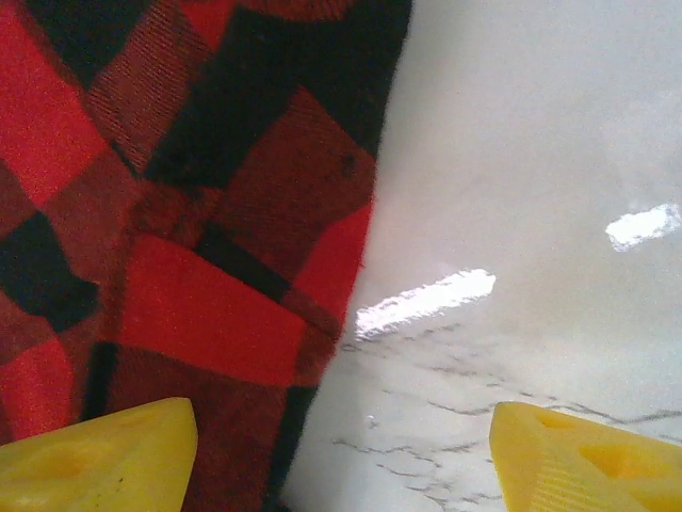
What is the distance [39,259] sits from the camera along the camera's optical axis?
0.13 meters

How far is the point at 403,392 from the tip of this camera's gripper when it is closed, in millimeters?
40

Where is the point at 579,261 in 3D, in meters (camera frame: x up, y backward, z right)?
(-0.001, -0.096, 0.055)

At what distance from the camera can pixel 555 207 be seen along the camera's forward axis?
92 millimetres

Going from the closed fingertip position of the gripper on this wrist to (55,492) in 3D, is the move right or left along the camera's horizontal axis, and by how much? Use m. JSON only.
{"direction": "left", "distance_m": 0.039}

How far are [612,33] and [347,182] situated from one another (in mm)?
59

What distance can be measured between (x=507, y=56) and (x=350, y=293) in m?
0.07

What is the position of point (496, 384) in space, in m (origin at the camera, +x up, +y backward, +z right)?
(-0.035, -0.118, 0.044)

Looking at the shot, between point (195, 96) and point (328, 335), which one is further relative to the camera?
point (328, 335)

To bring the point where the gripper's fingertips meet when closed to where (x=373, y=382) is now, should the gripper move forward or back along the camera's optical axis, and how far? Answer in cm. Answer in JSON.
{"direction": "forward", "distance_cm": 3.6}

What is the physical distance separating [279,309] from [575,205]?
0.245ft

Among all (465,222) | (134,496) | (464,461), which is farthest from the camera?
(464,461)

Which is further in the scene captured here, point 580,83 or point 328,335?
point 328,335

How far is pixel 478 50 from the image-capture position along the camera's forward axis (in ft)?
0.27

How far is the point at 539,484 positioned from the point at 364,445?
8.1 cm

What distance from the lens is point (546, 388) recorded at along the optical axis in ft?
0.37

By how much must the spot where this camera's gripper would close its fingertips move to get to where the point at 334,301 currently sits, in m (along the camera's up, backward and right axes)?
(0.024, -0.023, -0.002)

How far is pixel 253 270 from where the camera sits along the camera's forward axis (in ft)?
0.35

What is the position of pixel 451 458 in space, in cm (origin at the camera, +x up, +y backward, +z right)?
(-6.4, -13.5, 3.6)

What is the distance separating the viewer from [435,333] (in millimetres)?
115

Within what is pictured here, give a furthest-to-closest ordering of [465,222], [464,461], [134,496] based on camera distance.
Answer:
[464,461]
[465,222]
[134,496]

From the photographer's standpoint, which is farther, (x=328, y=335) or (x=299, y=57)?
(x=328, y=335)

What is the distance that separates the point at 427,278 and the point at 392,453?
0.07 metres

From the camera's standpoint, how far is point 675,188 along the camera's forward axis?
0.08 m

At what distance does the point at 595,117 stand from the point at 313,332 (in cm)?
8.3

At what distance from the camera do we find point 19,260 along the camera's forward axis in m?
0.14

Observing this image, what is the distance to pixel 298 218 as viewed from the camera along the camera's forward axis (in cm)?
10.5
